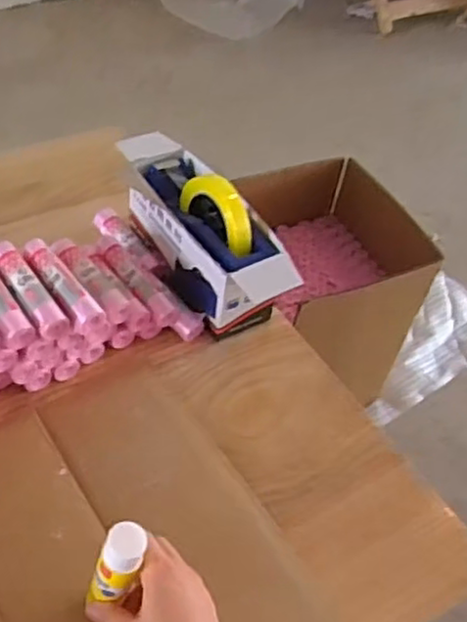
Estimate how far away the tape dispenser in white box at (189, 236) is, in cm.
76.5
